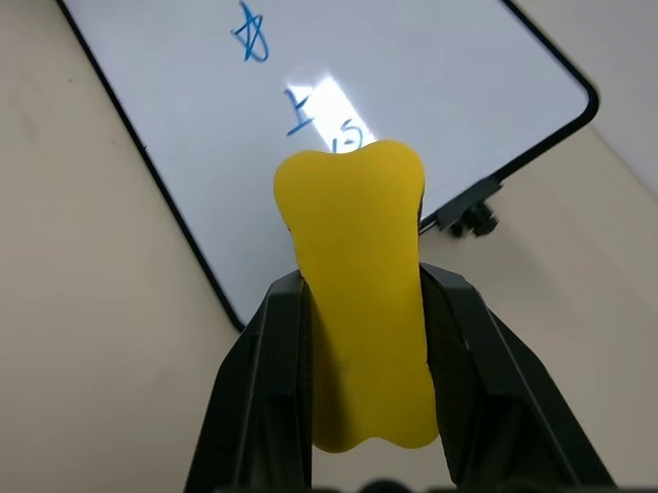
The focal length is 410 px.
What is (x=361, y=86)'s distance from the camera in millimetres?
203

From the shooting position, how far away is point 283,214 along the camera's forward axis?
0.306 feet

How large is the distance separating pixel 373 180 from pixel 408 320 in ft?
0.106

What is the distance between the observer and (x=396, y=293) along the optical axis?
3.40 inches

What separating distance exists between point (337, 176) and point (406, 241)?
2.2 centimetres

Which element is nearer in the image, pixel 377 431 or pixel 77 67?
pixel 377 431

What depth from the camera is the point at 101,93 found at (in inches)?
8.85

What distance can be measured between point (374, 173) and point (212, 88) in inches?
6.26

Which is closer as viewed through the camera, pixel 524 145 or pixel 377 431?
pixel 377 431

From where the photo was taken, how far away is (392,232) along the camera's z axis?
0.290ft

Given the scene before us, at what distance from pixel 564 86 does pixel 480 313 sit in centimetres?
16.6

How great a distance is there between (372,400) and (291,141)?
150 mm

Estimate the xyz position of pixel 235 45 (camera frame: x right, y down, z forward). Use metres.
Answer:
(-0.048, -0.110, 0.219)

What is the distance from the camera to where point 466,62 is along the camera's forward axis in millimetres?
196

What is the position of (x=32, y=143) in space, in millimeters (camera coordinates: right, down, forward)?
(-151, -54, 207)

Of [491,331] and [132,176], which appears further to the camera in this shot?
[132,176]

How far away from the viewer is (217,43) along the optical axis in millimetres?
221

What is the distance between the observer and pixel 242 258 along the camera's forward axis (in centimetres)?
20.2

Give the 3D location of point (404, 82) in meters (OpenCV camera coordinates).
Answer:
(0.040, -0.081, 0.199)

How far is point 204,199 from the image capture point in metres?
0.209

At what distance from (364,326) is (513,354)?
30 millimetres
